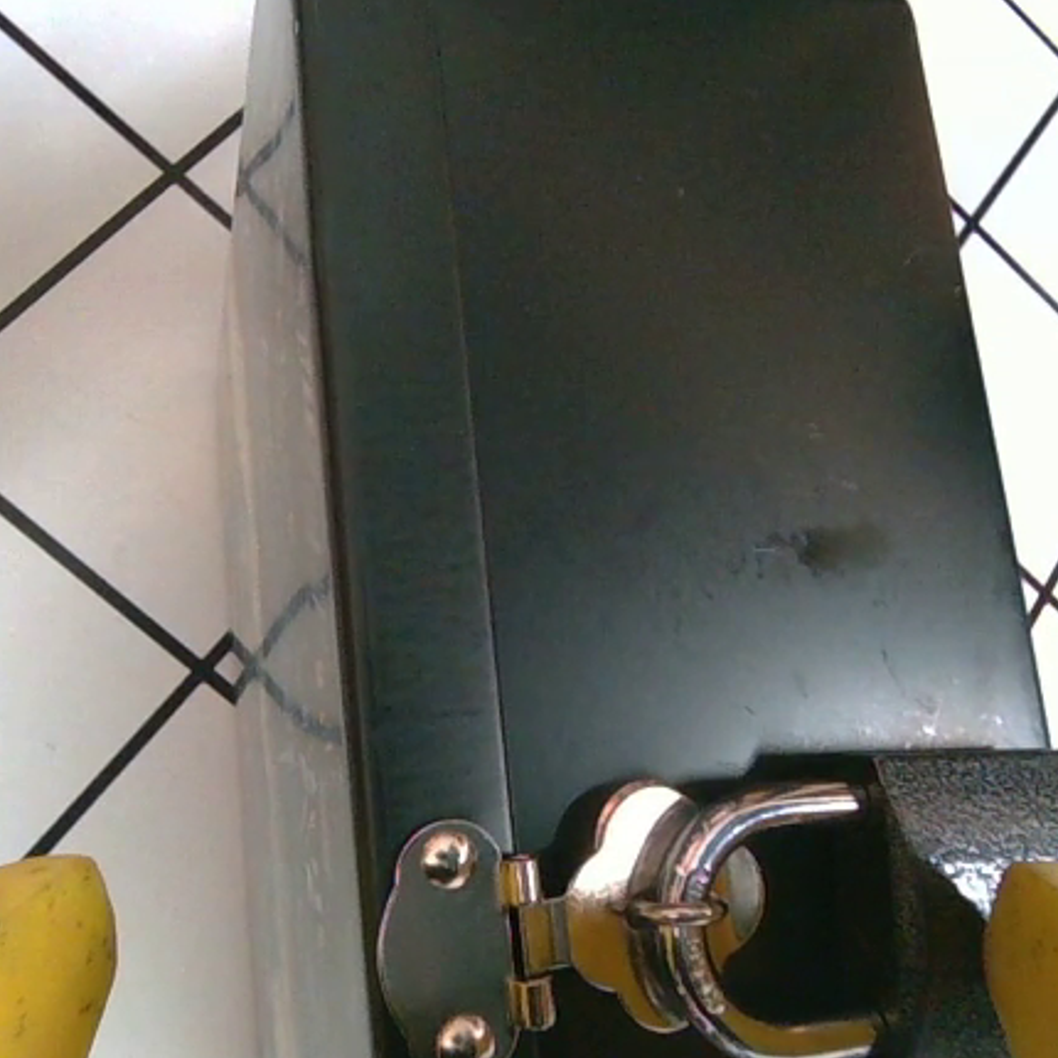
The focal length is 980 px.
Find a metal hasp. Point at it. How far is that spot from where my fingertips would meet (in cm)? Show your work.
Where the fingertips would meet: pixel (548, 908), depth ≈ 9.4 cm
Metal hasp: pixel (668, 899), depth ≈ 9.1 cm
Forward = object depth - fingertip depth = 9.1 - 9.4 = -0.3 cm
Right of the fingertips ≈ 1.1 cm
Down from the fingertips ≈ -0.2 cm
Distance = √(forward² + right² + down²) = √((-0.3)² + 1.1² + (-0.2)²) = 1.2 cm
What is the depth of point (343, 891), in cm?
9.6
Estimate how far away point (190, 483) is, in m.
0.262
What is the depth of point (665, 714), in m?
0.102
